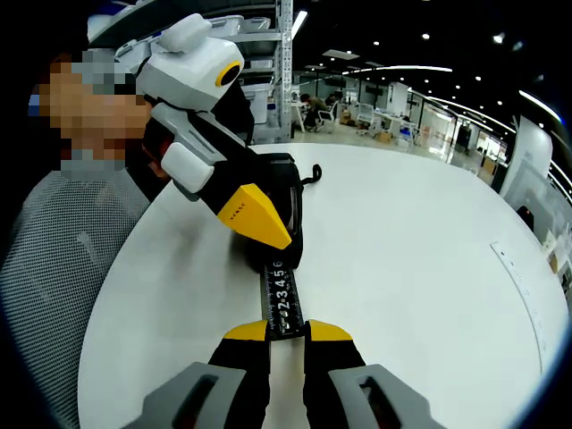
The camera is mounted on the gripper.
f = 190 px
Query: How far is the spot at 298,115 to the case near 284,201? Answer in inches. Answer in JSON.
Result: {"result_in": 137.1}
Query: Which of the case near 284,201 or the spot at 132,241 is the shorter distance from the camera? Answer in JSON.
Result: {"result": "case near 284,201"}
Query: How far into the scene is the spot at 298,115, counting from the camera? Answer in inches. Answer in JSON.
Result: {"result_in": 117.3}
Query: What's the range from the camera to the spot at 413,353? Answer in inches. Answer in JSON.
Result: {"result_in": 3.8}
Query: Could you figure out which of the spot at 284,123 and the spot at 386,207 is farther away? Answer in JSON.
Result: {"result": "spot at 284,123"}
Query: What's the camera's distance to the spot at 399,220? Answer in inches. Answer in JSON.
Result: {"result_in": 8.8}
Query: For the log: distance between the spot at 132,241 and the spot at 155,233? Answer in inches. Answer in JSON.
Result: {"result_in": 1.5}
